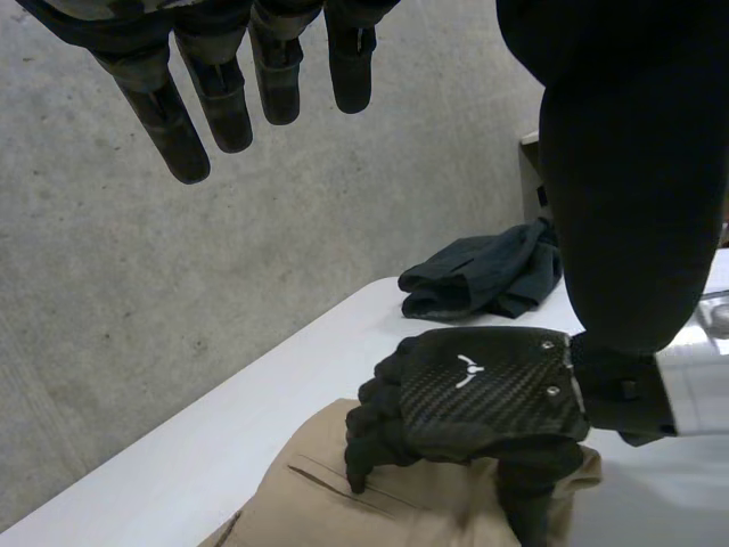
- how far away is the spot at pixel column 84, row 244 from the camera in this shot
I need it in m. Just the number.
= 0.598
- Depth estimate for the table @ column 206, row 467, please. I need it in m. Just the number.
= 0.500
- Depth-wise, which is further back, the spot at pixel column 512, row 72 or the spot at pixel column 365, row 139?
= spot at pixel column 512, row 72
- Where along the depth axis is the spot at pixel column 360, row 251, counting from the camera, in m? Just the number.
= 1.001
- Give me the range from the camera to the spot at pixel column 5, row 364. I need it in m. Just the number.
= 0.529
